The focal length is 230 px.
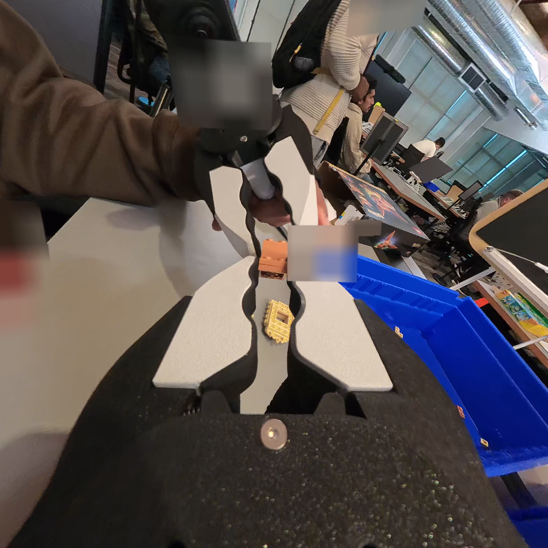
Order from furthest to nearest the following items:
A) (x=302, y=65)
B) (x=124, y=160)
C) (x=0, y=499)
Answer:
1. (x=302, y=65)
2. (x=124, y=160)
3. (x=0, y=499)

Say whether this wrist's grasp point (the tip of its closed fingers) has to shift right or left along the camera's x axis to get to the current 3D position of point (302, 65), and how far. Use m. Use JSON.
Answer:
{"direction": "right", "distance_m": 0.132}

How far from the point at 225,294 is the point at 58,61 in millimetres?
905

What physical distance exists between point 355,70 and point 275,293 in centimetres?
121.6

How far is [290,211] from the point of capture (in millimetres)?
160

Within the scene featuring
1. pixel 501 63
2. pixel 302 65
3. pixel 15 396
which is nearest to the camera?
pixel 15 396

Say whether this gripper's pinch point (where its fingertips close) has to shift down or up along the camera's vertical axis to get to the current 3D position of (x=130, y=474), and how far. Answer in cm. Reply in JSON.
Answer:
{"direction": "down", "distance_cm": 4.6}

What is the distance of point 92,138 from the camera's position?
26.8cm

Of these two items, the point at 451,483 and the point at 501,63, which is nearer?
the point at 451,483

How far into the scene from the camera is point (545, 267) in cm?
40.3

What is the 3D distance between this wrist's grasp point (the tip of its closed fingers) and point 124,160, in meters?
0.267

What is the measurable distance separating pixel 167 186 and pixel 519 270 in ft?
2.051

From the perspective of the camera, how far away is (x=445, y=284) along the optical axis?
131.11 inches

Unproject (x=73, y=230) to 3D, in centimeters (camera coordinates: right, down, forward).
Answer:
(-21.1, -4.6, 24.2)

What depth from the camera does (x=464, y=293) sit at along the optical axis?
3.457 metres

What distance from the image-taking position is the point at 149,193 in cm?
31.3

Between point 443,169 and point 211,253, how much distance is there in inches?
124.35

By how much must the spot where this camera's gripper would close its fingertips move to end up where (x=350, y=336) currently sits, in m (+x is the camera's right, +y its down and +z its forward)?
(0.027, 0.030, -0.065)

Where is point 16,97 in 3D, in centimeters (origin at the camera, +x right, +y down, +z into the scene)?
(-26.9, -18.4, 24.0)

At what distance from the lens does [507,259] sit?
446mm

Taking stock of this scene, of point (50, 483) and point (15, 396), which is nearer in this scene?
point (50, 483)

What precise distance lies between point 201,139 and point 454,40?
7.355 meters

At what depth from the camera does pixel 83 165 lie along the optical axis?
27.2 cm

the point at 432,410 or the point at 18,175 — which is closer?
the point at 432,410

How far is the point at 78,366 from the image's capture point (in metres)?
0.173

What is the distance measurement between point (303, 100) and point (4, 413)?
1446 mm

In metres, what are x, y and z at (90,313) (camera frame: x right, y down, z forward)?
(-0.159, 0.034, 0.199)
